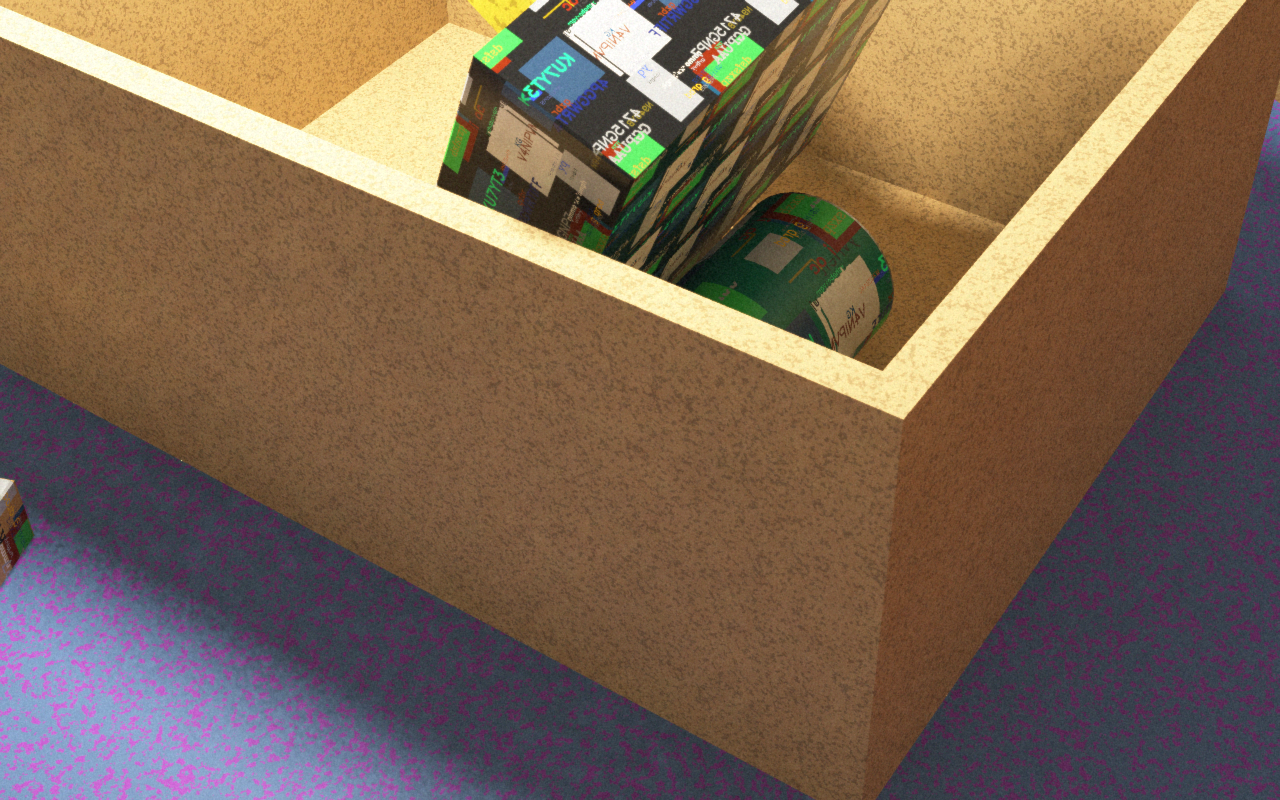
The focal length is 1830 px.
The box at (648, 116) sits 0.494 m from the camera.
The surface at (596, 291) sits 0.478 m from the camera.
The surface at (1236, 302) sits 0.730 m from the camera.
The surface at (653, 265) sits 0.604 m from the camera.
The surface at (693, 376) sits 0.476 m from the camera.
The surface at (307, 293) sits 0.559 m from the camera.
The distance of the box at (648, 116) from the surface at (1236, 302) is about 0.335 m.
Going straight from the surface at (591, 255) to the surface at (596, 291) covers 0.014 m.
